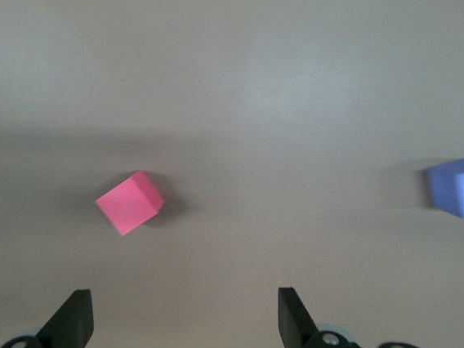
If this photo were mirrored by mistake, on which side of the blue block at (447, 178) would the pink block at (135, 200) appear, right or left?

right

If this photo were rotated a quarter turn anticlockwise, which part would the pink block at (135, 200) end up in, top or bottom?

bottom

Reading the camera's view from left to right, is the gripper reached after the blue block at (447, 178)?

no

